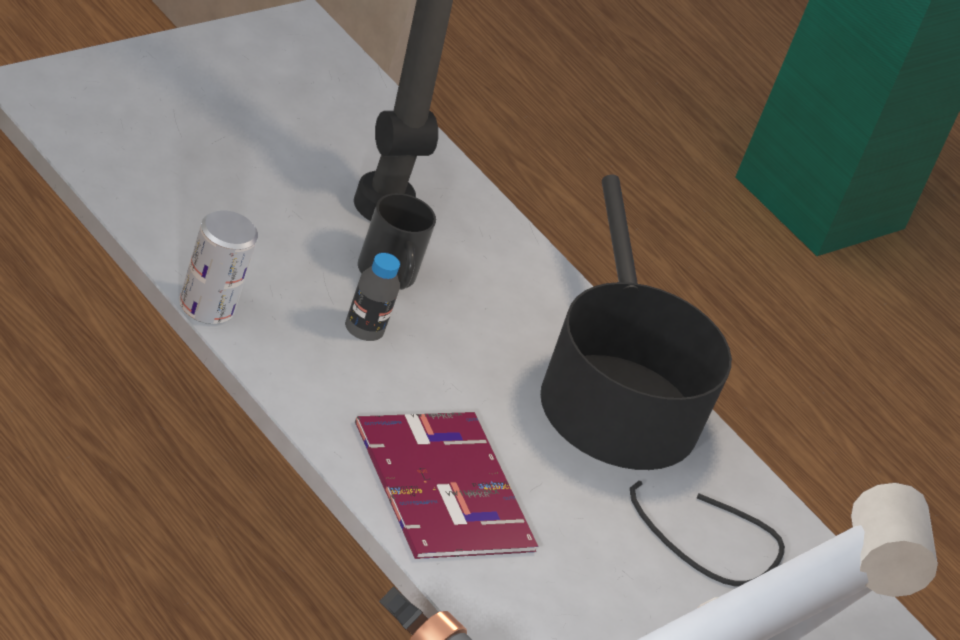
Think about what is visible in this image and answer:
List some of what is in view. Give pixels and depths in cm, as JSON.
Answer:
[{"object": "can", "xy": [218, 267], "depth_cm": 378.7}, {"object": "pot", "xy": [633, 365], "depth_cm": 399.9}]

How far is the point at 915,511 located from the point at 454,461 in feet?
1.978

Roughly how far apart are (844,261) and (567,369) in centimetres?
174.2

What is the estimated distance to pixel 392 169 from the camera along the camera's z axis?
13.240ft

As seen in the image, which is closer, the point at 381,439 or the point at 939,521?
the point at 381,439

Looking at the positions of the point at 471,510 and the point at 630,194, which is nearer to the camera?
the point at 471,510

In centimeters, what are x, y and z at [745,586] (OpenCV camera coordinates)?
(26.9, 27.0, 339.4)

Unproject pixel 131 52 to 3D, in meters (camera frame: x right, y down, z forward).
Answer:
(-0.436, -0.335, 4.198)

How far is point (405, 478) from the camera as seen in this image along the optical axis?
372.6 cm

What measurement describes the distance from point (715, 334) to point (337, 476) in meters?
0.503

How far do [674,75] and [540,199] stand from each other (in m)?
0.501

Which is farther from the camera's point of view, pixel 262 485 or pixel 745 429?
pixel 745 429

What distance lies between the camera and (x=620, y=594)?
369.5cm

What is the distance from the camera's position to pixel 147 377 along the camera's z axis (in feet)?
15.768

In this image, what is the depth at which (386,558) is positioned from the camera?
11.967 ft

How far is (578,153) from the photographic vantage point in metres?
5.517

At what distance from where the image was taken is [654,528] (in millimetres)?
3784

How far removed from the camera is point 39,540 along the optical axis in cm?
449.9
